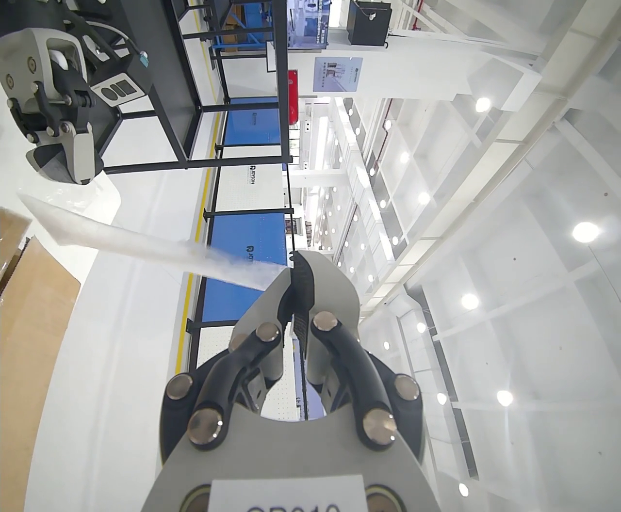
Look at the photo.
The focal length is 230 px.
Which of these two is further from the camera: the point at [375, 71], the point at [136, 421]? Reply in plain English.
The point at [375, 71], by depth.
checking depth order, the point at [116, 294] or the point at [88, 383] nearer the camera? Reply in plain English.
Going with the point at [88, 383].
From the camera, how far is the point at [116, 447]? Reply in plain English.
Roughly 1.34 meters from the viewpoint.
Find the depth of the point at [218, 107]. Reply in plain English.
Somewhere near 0.85 meters.
Tell me how far into the scene the point at [63, 288] sits, measured from the camera. Reply in plain English.
0.29 meters or so.
Kindly provide the distance between the point at [116, 447] and the point at [136, 421]. Reply in plain English.
It comes to 0.21 meters.
